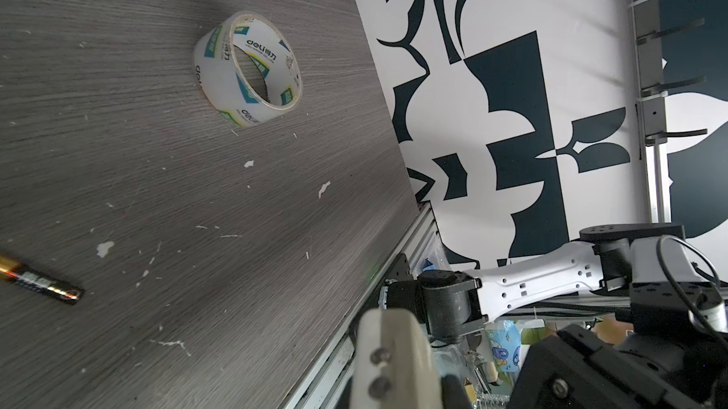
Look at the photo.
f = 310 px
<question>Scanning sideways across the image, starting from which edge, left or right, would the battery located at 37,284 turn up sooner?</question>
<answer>left</answer>
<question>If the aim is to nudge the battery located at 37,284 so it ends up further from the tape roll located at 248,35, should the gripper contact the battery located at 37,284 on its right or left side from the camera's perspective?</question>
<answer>right</answer>
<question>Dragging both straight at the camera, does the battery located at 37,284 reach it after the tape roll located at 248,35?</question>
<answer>no</answer>
